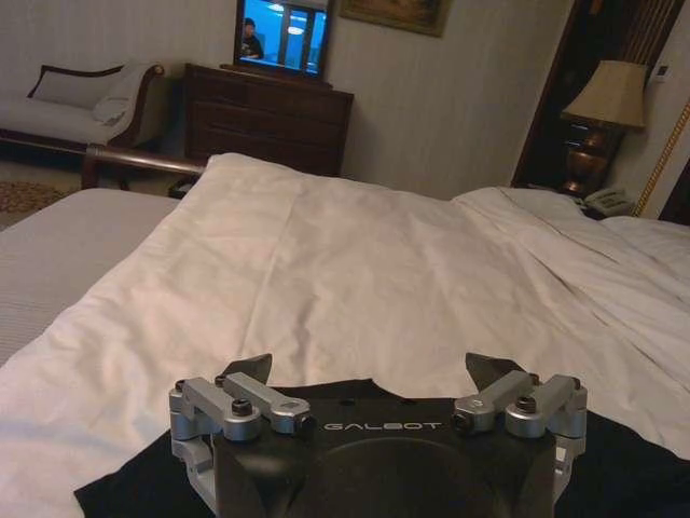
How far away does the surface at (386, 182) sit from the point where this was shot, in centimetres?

374 centimetres

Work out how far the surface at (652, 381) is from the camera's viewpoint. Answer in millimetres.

782 millimetres

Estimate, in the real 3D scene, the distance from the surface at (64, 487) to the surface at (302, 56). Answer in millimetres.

3395 millimetres

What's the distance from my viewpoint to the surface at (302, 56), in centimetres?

327 centimetres

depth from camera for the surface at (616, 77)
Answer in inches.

87 inches

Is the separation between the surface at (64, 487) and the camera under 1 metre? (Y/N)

Y

